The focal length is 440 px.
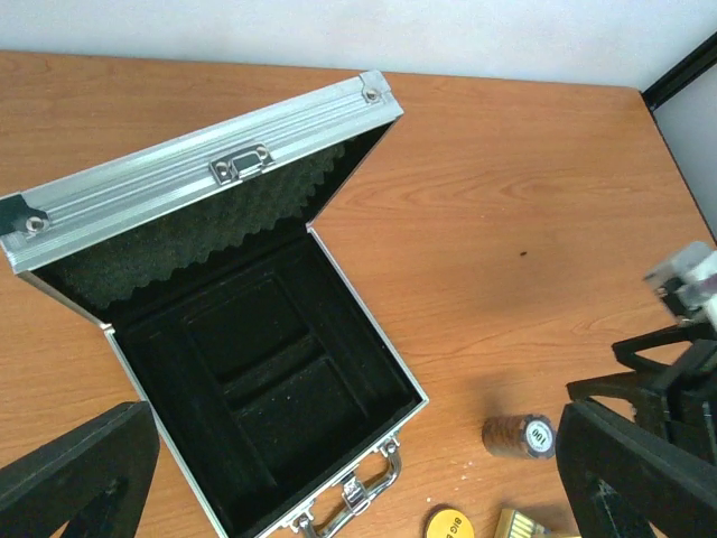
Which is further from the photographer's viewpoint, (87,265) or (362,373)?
(362,373)

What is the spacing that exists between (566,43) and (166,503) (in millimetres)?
735

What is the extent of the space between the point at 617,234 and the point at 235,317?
0.52 metres

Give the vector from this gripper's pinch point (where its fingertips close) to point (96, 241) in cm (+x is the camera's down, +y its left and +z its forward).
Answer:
(-4.7, 10.9, 8.8)

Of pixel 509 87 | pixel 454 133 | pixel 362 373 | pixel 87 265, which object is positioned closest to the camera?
pixel 87 265

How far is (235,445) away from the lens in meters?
0.36

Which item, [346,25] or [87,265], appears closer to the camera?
[87,265]

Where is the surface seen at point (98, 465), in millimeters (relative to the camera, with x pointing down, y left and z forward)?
(33, 44, 74)

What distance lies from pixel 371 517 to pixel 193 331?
0.23m

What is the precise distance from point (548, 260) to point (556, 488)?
262 millimetres

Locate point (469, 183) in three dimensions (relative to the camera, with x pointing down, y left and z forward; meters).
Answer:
(-0.113, -0.149, 0.564)

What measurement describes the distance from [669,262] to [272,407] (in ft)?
1.04

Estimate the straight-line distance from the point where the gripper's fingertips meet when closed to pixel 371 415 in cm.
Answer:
32.1

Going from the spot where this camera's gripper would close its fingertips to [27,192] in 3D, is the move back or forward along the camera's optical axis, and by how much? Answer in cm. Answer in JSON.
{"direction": "forward", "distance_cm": 7.9}

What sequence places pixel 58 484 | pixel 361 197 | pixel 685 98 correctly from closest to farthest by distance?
pixel 58 484, pixel 361 197, pixel 685 98

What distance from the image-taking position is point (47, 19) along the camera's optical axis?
0.44 m

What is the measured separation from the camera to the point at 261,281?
0.43 meters

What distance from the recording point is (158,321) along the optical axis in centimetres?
37.3

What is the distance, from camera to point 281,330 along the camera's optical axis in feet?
1.37

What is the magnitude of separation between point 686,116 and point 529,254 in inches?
18.52

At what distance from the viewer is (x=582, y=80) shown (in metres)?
0.71

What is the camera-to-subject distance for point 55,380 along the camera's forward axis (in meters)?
0.36

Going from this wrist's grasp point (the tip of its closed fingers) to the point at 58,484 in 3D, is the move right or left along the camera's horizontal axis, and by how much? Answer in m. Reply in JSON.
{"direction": "left", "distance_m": 0.045}

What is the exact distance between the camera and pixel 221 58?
1.717 ft

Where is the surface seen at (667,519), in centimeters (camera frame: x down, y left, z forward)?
(3.6, -4.6, 6.3)

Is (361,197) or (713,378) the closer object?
(713,378)

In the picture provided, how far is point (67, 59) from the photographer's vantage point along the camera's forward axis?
0.47m
